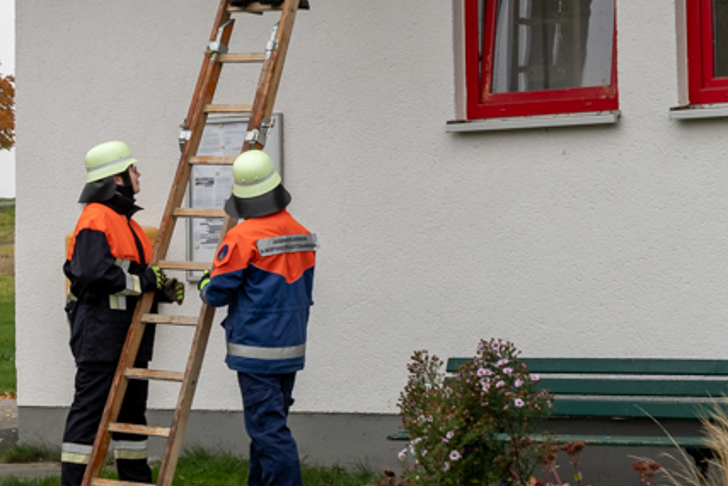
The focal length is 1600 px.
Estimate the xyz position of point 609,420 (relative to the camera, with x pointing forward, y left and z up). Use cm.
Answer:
(876, -134, -96)

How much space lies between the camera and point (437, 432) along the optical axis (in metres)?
5.59

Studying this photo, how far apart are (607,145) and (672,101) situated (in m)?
0.44

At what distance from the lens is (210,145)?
388 inches

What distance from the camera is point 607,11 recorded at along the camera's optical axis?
9.11 m

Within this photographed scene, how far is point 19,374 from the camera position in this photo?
35.2ft

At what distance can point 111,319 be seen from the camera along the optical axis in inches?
338

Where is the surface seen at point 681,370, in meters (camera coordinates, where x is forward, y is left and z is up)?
(8.55, -1.69, -0.68)

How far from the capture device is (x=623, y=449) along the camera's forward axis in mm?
8745

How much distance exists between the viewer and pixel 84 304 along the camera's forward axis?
28.2ft

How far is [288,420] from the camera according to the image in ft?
32.2

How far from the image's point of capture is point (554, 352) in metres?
9.02

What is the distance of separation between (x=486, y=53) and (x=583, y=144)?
36.2 inches

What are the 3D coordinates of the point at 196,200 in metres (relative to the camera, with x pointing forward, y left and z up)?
(10.08, 1.04, 0.27)

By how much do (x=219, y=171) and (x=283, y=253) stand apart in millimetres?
2049
